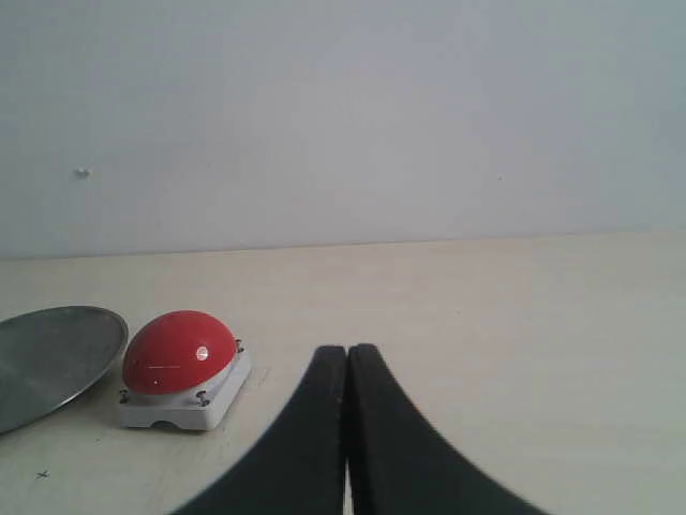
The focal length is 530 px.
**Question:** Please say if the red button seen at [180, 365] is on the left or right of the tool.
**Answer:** Relative to the gripper, the red button seen at [180, 365] is on the left.

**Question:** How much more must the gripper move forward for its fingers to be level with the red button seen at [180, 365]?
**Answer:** Looking down the gripper's axis, the fingertips are behind the red button seen at [180, 365] by 249 millimeters.

